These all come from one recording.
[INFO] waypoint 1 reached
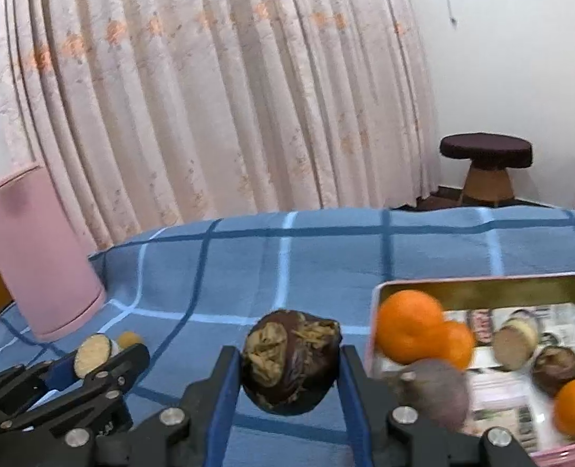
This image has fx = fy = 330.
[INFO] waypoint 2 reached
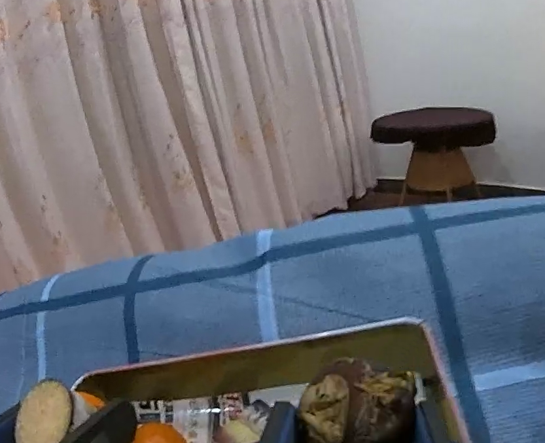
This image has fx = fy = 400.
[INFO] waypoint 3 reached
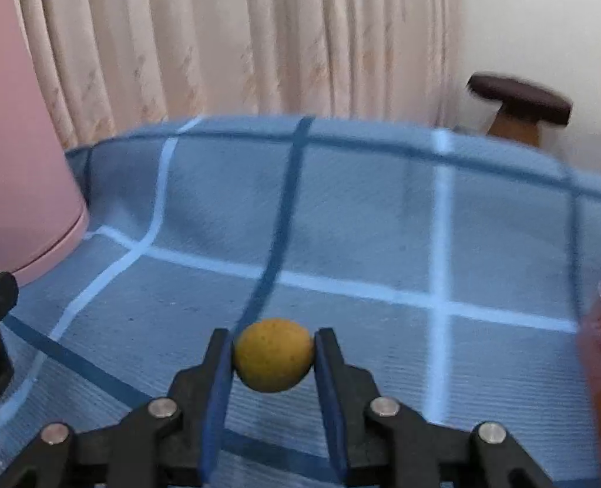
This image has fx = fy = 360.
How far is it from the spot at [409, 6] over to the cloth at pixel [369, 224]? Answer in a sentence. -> The straight-line distance between the spot at [409, 6] and the cloth at pixel [369, 224] is 185.2 cm.
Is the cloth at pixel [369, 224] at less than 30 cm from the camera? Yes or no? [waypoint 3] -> Yes
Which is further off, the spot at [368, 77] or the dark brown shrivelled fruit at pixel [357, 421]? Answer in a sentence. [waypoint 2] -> From the camera's viewpoint, the farther of the spot at [368, 77] and the dark brown shrivelled fruit at pixel [357, 421] is the spot at [368, 77].
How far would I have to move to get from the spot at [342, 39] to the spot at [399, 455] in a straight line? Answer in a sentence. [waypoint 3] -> As the crow flies, the spot at [342, 39] to the spot at [399, 455] is 141.4 cm.
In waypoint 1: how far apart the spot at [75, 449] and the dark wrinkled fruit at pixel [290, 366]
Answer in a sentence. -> The direct distance between the spot at [75, 449] and the dark wrinkled fruit at pixel [290, 366] works out to 7.2 cm.
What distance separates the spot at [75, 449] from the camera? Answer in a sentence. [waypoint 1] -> The range from the camera to the spot at [75, 449] is 5.0 cm.
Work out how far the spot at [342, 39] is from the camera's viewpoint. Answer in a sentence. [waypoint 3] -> Relative to the camera, the spot at [342, 39] sits at a depth of 120.4 cm.
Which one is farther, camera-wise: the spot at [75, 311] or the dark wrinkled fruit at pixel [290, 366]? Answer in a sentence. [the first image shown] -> Comparing the spot at [75, 311] with the dark wrinkled fruit at pixel [290, 366], the object at greater depth is the spot at [75, 311].
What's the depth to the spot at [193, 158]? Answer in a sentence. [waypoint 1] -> From where the picture was taken, the spot at [193, 158] is about 114.3 cm away.
